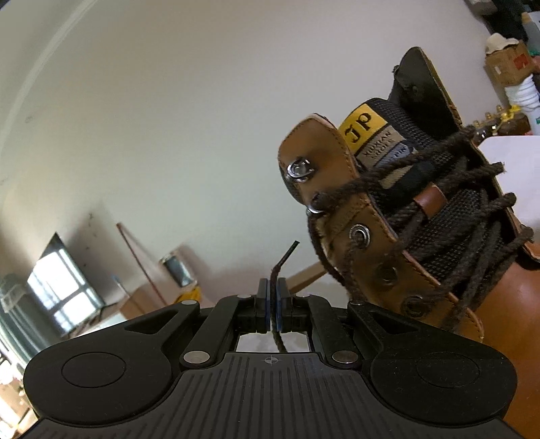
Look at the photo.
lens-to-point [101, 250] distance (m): 1.8
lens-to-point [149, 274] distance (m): 1.8
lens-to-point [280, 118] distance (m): 1.5
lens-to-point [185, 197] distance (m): 1.6
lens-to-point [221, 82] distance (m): 1.4
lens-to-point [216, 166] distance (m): 1.6
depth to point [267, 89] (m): 1.4
